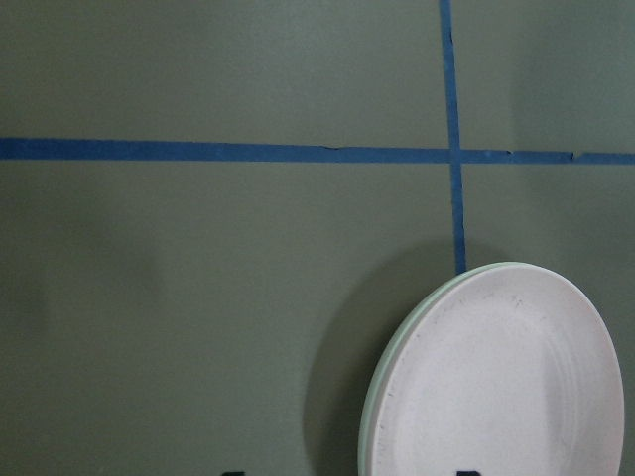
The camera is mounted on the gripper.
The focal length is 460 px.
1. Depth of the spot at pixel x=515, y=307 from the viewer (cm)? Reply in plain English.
The camera sees the spot at pixel x=515, y=307 at a depth of 32.0 cm.
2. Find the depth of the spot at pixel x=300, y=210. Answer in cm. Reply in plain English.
From the look of it, the spot at pixel x=300, y=210 is 27.2 cm from the camera.
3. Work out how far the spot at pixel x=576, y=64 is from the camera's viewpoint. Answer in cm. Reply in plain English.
The camera is separated from the spot at pixel x=576, y=64 by 37.5 cm.
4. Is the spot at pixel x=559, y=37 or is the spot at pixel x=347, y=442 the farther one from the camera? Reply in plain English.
Comparing the spot at pixel x=559, y=37 with the spot at pixel x=347, y=442, the object at greater depth is the spot at pixel x=559, y=37.
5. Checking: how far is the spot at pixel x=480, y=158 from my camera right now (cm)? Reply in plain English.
Seen from the camera, the spot at pixel x=480, y=158 lies at a depth of 33.2 cm.
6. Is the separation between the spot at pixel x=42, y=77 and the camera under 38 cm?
Yes
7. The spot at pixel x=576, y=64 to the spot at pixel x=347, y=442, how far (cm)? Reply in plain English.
From the spot at pixel x=576, y=64 to the spot at pixel x=347, y=442 it is 34.2 cm.
